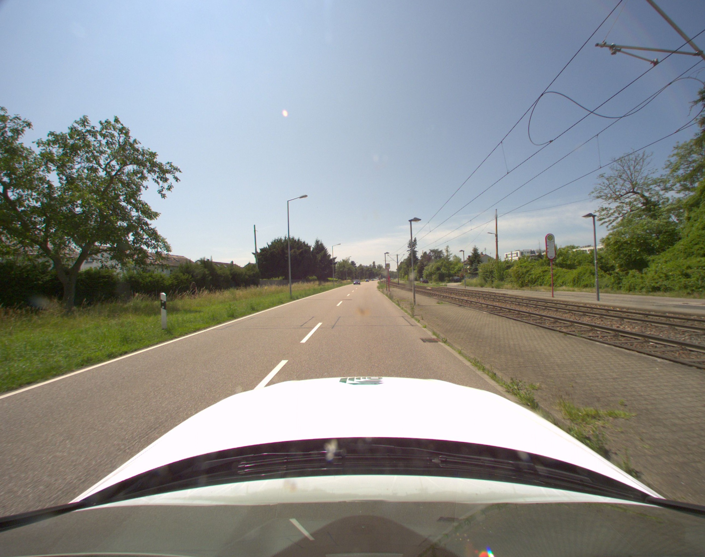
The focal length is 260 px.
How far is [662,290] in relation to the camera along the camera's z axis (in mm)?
16246

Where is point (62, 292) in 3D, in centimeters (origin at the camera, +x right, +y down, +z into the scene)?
(-1694, 88, 1515)

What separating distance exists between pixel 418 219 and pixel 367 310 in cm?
546

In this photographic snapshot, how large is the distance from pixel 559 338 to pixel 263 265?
2198 inches

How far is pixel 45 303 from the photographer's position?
14.5m

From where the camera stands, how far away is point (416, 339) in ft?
22.5

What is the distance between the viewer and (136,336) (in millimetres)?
6824

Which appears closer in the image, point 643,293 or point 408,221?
point 408,221

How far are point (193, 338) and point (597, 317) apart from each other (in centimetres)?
1326

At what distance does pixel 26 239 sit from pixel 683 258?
132 feet

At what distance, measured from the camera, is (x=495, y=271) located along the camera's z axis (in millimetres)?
40469

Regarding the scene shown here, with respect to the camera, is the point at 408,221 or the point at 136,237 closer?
the point at 408,221

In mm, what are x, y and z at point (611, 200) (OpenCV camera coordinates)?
(26832, -7973, 27892)

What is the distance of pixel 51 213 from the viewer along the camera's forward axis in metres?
11.8

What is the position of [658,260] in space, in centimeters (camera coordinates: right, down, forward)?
(2424, -127, 2126)

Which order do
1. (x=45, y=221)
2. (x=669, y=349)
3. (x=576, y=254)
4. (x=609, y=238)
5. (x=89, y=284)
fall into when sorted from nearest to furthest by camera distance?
(x=669, y=349), (x=45, y=221), (x=89, y=284), (x=609, y=238), (x=576, y=254)

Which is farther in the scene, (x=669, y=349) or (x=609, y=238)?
(x=609, y=238)

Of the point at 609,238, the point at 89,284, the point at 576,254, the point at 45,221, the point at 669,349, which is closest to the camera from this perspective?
the point at 669,349

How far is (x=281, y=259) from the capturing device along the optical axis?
57270 millimetres

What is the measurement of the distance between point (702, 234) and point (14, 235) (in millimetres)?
41497

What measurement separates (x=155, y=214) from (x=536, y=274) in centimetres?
3423

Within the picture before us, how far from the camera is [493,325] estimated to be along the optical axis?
24.7 ft

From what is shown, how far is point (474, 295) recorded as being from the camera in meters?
23.2
